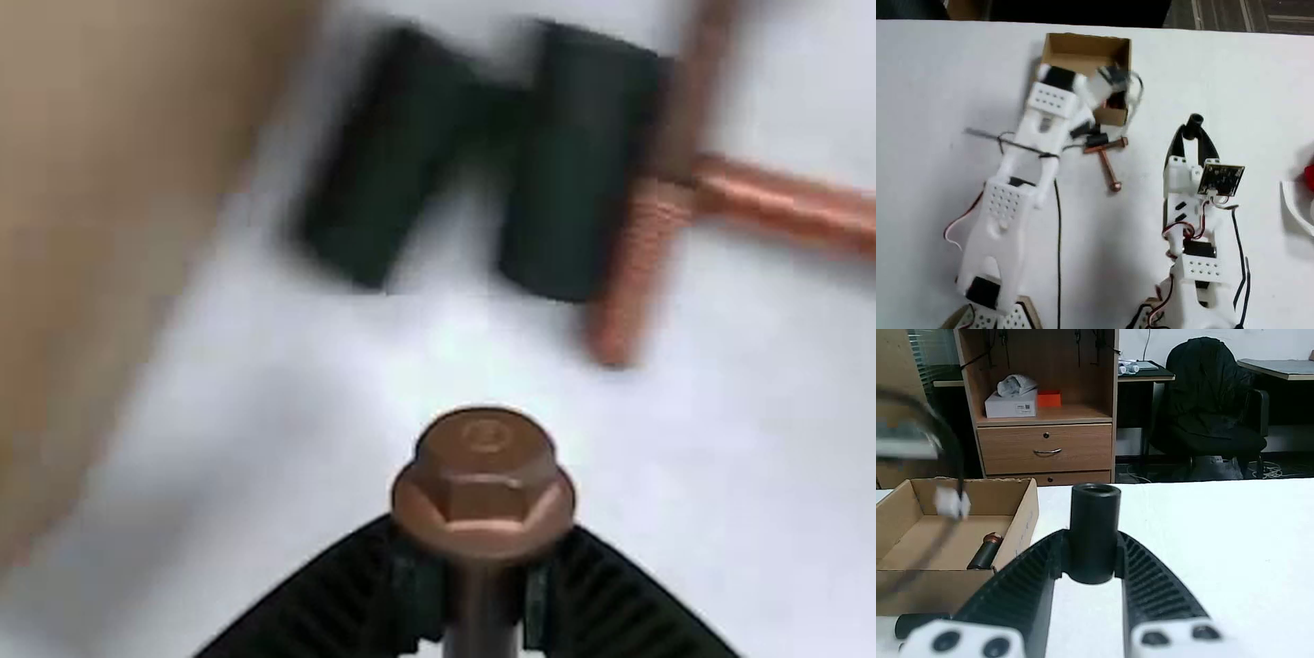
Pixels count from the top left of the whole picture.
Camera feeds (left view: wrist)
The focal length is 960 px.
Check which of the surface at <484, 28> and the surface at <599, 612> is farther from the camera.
It's the surface at <484, 28>.
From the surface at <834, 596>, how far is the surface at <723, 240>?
About 70 millimetres, straight-line.
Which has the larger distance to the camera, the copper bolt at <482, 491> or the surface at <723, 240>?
That's the surface at <723, 240>.
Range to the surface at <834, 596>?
About 168 millimetres from the camera.
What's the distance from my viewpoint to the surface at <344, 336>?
That's 169 millimetres.
